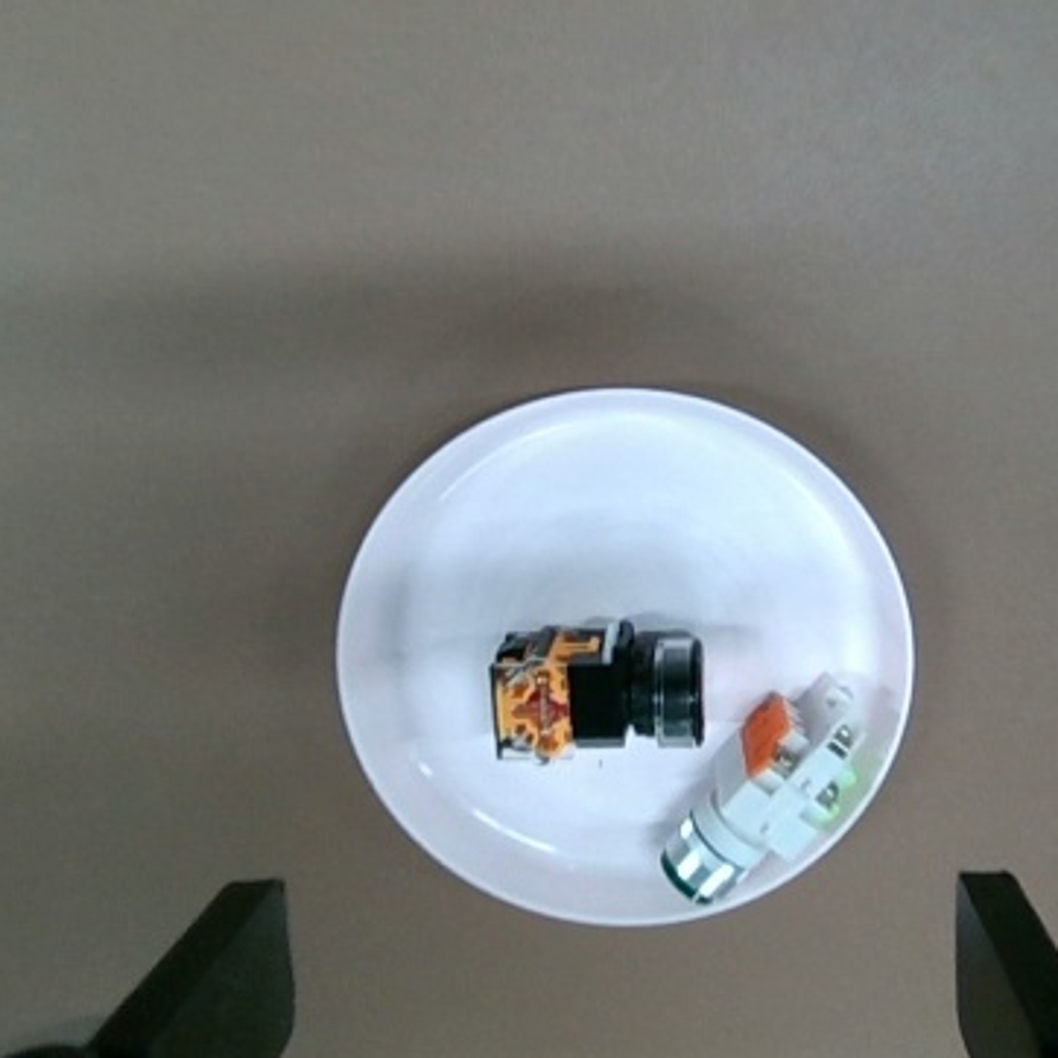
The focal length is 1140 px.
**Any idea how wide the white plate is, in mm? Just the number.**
184

